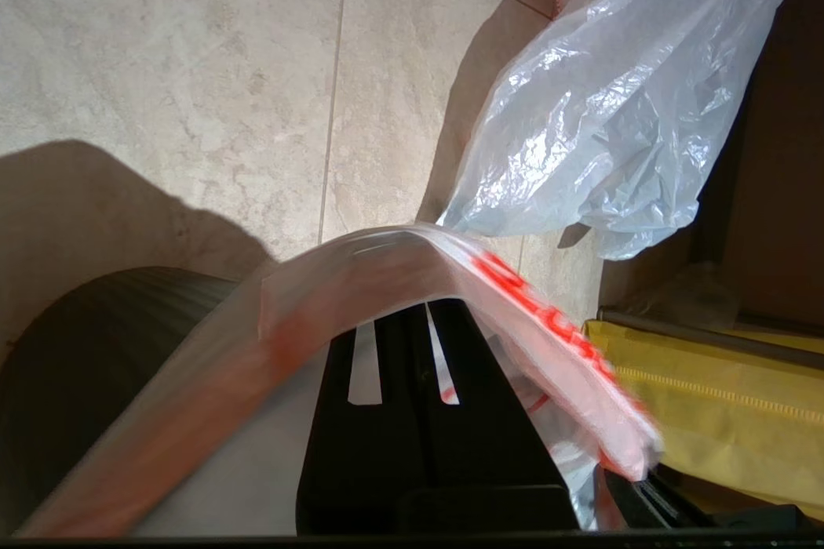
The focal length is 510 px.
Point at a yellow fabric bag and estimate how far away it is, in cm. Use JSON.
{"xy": [748, 410], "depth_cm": 58.8}
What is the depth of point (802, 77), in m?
0.830
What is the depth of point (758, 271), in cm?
86.7
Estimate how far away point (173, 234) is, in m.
0.372
